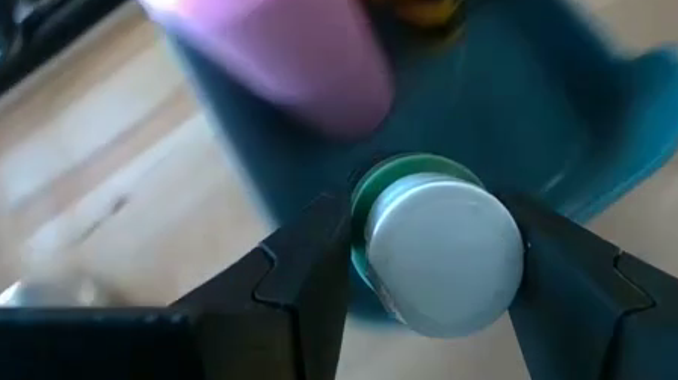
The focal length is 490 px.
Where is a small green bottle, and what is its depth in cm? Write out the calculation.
Position in the image: (435, 240)
Endpoints: (377, 297), (488, 192)
Apparent size = √((488 − 377)² + (297 − 192)²) = 153 px
Physical size ≈ 2.6 cm
Distance from the camera = focal length × physical size ÷ apparent size = 490 × 2.6 ÷ 153 = 8.3 cm
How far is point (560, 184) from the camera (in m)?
0.223
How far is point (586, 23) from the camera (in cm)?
18.9
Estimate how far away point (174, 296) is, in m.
0.251
